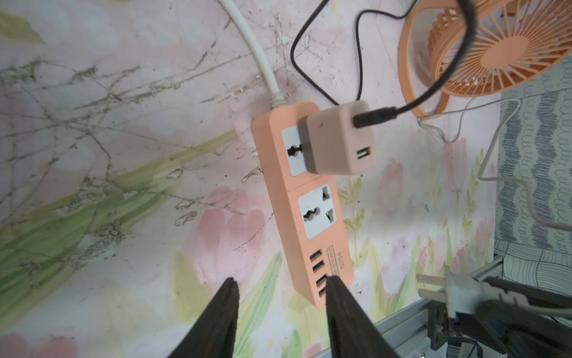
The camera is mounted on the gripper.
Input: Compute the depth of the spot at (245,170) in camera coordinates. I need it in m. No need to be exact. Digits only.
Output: 0.16
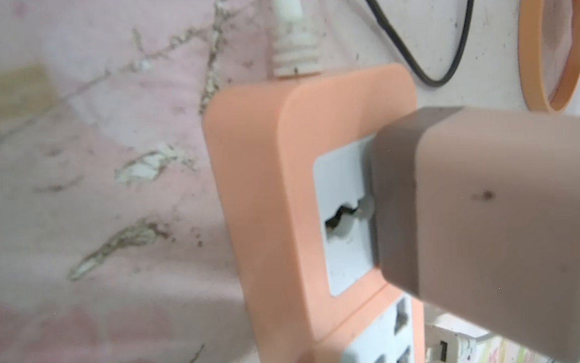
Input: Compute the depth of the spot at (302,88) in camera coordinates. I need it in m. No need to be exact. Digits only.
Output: 0.07
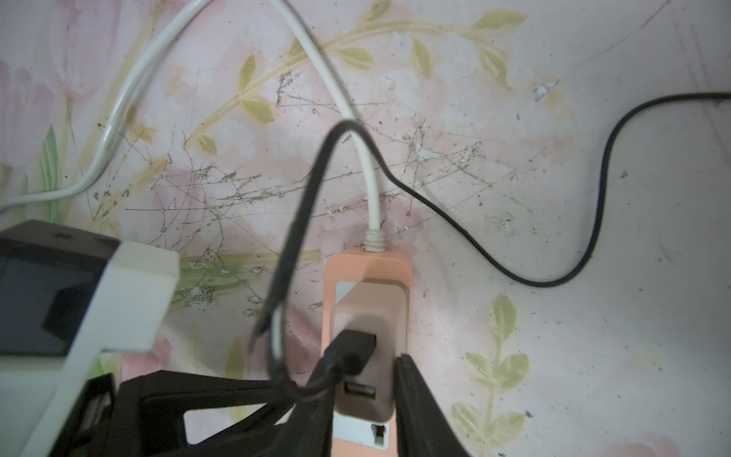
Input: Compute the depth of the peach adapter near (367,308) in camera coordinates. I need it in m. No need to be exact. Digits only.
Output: 0.09
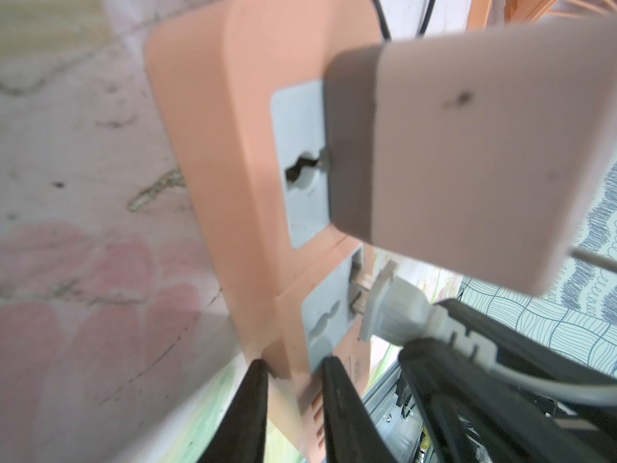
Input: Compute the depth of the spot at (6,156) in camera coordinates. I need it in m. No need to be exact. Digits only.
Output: 0.04
